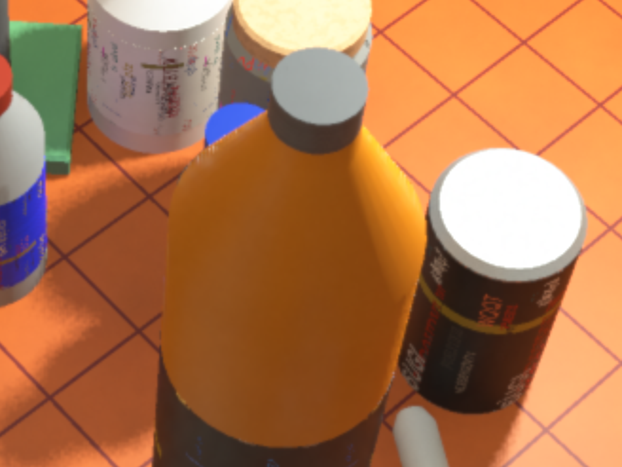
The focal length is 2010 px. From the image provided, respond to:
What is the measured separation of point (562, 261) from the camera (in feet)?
2.69

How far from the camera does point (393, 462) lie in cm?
89.8

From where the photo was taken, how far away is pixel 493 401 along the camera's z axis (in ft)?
2.96

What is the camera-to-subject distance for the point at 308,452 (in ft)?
2.39

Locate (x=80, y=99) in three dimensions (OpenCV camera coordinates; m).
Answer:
(-0.114, -0.066, 0.990)

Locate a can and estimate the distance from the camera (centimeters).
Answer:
[490, 278], 81.6 centimeters

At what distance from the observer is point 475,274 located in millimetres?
818

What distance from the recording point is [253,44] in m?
0.84

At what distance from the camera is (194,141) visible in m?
0.98

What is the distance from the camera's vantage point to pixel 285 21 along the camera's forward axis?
0.84m

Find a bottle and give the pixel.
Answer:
[156, 25]
